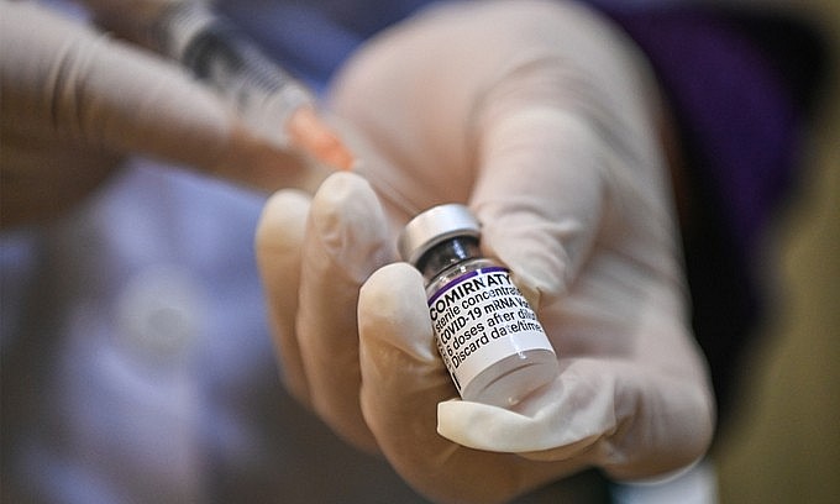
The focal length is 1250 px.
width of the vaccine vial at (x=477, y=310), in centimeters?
approx. 1.5 centimetres
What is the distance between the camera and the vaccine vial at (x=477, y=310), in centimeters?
approx. 19.5 centimetres
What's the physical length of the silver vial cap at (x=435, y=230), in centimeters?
approx. 1.4 centimetres
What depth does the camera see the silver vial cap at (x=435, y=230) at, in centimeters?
approx. 21.1 centimetres
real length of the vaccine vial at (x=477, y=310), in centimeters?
approx. 3.3 centimetres
